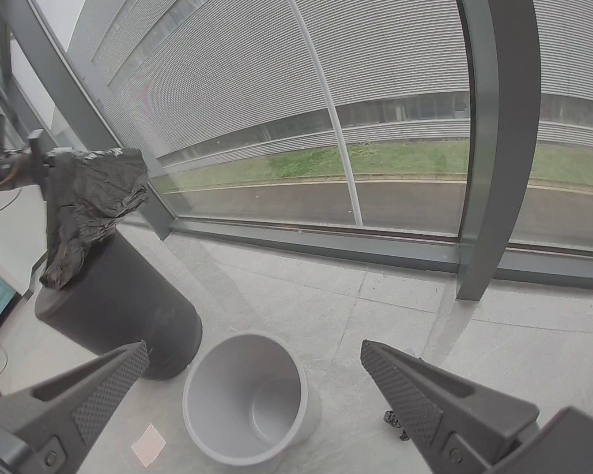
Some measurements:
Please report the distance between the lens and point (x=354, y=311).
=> roughly 0.612 m
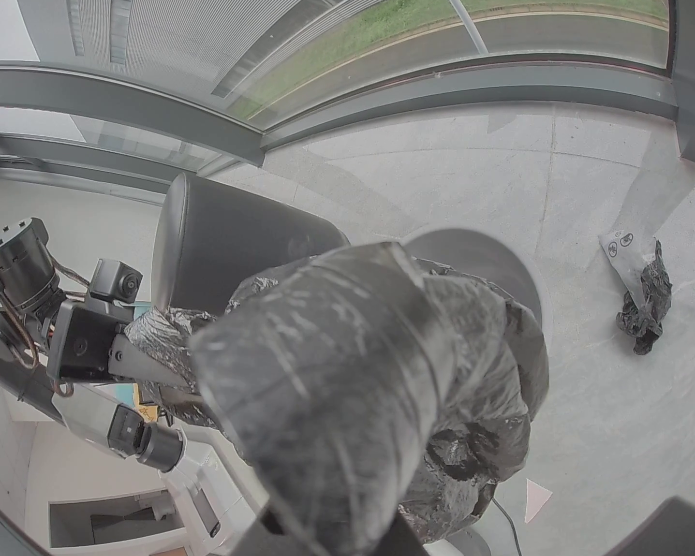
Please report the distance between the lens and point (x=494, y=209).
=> roughly 0.447 m
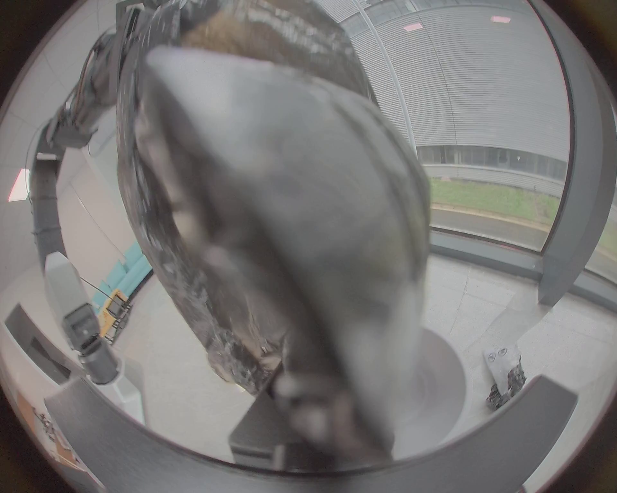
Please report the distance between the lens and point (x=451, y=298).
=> roughly 0.388 m
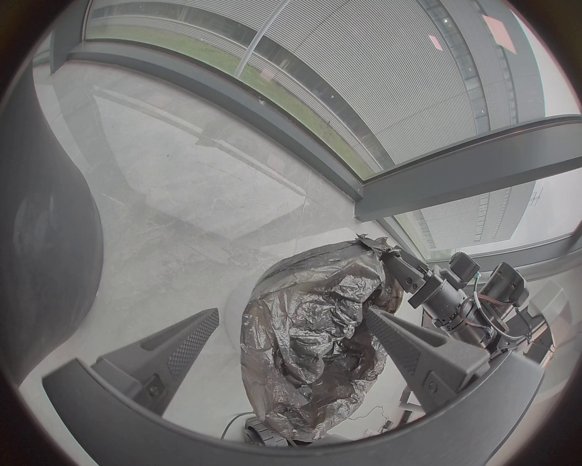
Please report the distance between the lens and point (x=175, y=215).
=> roughly 0.264 m
